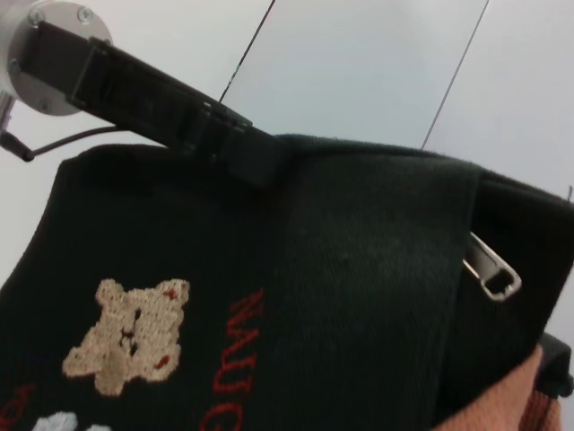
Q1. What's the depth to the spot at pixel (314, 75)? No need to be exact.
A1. 80 cm.

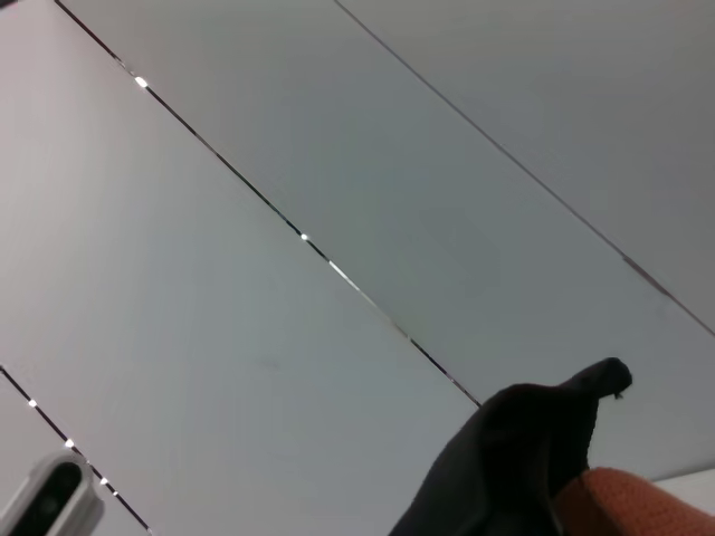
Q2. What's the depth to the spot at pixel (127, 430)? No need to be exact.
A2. 82 cm.

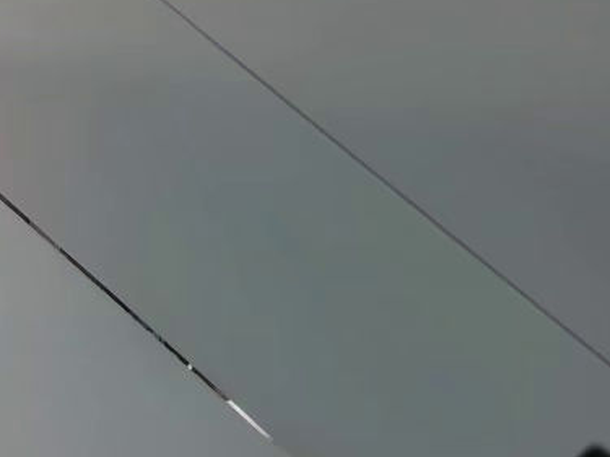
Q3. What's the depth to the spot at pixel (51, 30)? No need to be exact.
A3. 84 cm.

